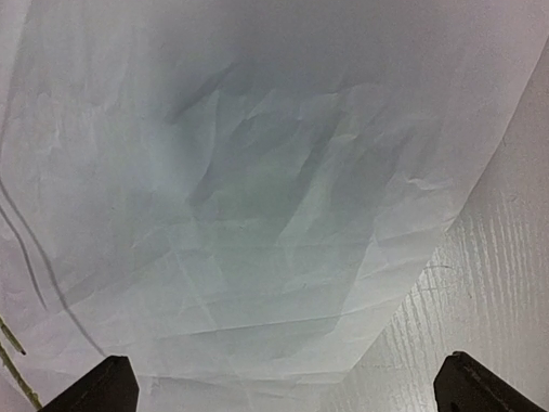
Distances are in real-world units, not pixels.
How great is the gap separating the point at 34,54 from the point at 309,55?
16.1 centimetres

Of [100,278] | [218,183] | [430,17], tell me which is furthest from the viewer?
[100,278]

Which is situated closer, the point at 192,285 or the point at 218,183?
the point at 218,183

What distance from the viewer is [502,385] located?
0.232ft

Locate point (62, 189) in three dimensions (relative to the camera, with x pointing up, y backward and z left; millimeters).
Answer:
(9, -199, 127)

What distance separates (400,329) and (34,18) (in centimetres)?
26.5

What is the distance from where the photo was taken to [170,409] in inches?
9.61

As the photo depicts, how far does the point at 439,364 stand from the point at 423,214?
8.9 cm

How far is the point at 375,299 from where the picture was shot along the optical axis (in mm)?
170

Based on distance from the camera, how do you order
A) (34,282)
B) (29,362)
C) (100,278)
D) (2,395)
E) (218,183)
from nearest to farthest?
(218,183) → (100,278) → (34,282) → (29,362) → (2,395)

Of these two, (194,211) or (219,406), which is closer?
(194,211)

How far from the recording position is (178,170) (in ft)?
0.571

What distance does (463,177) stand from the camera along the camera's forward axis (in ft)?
0.465

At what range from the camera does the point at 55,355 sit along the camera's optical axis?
26.7 centimetres

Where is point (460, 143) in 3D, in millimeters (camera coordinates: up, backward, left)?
(25, -138, -76)

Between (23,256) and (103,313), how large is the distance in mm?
80

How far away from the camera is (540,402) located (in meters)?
0.167

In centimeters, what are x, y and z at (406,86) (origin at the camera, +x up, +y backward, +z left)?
(4.7, -13.6, -5.2)

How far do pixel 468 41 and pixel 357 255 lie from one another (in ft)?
0.340

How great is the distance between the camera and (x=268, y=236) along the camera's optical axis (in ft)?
0.569

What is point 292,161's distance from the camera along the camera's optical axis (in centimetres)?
15.8

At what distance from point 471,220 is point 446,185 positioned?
0.020 metres

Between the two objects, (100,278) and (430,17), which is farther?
(100,278)
